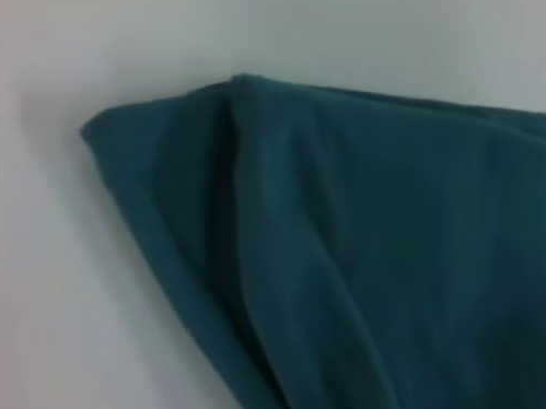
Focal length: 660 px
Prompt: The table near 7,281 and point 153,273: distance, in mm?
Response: My estimate is 42 mm.

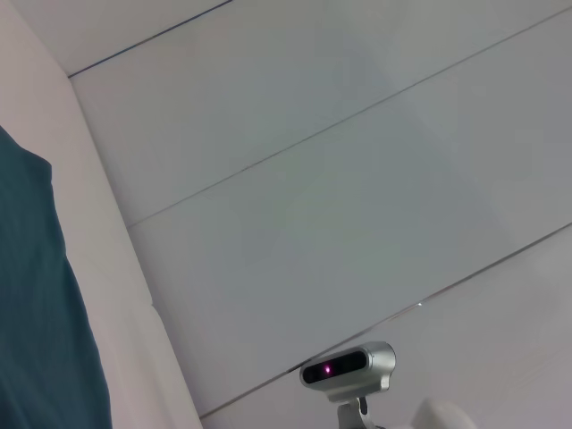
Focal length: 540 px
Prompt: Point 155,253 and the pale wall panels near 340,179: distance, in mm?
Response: My estimate is 377 mm.

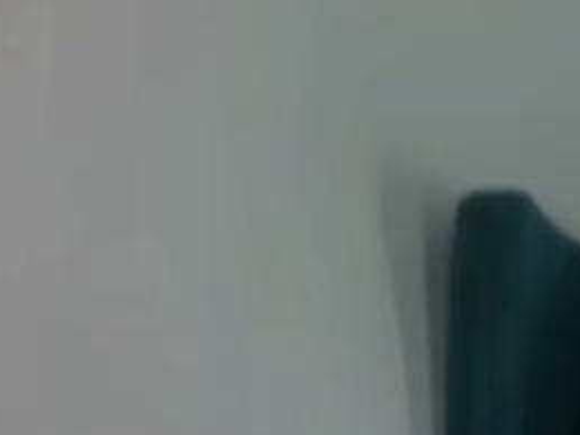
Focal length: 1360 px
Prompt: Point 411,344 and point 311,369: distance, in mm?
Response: My estimate is 23 mm.

